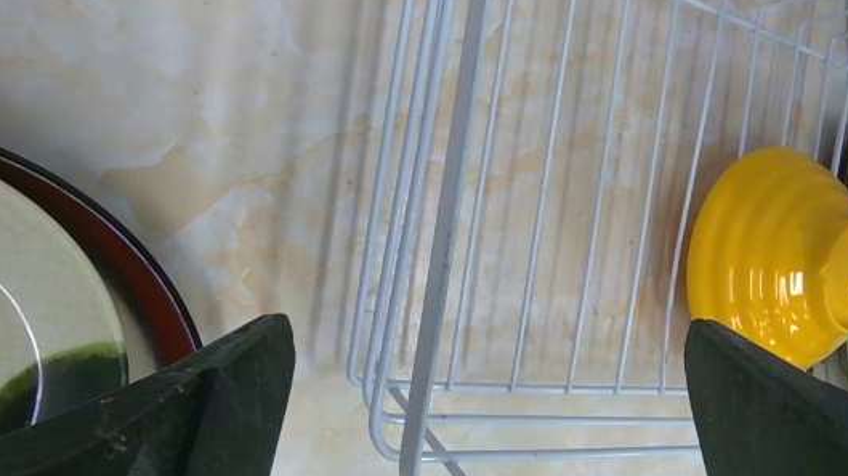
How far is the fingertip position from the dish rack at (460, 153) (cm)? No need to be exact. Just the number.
5
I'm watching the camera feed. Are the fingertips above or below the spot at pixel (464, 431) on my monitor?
above
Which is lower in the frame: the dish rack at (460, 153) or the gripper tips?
the gripper tips
